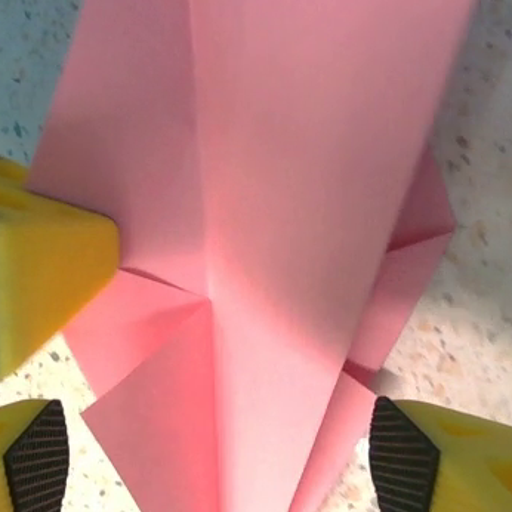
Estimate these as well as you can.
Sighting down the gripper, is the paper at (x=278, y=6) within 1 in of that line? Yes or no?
no
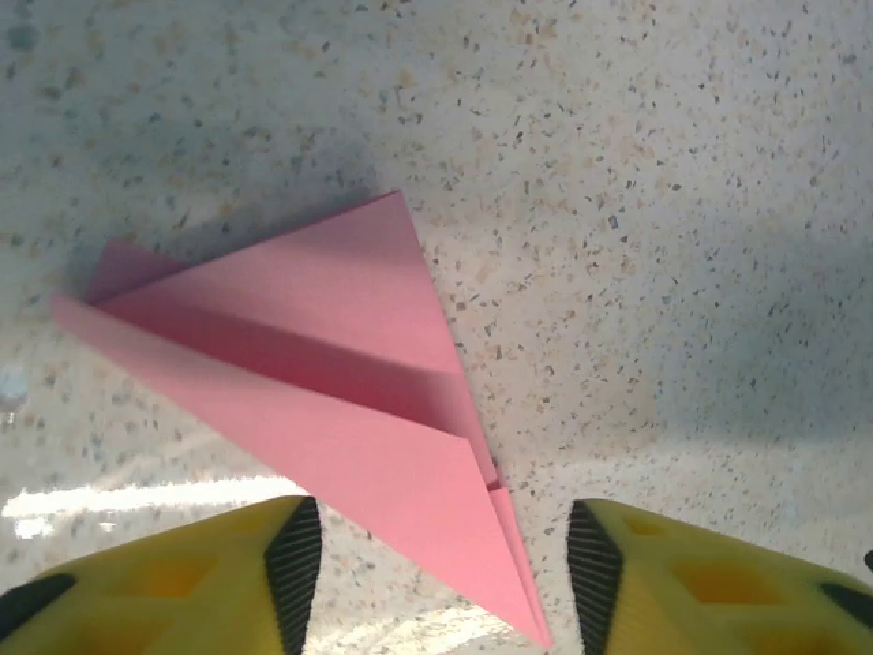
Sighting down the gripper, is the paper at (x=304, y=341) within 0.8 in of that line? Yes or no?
no
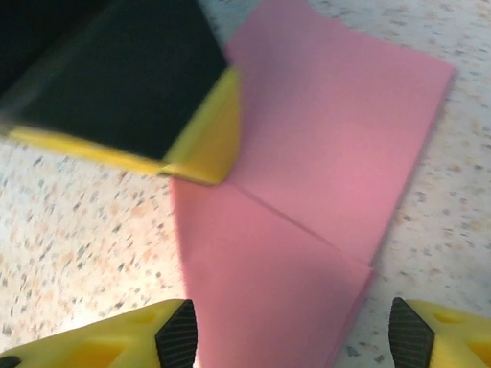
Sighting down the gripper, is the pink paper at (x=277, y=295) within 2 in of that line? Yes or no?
yes
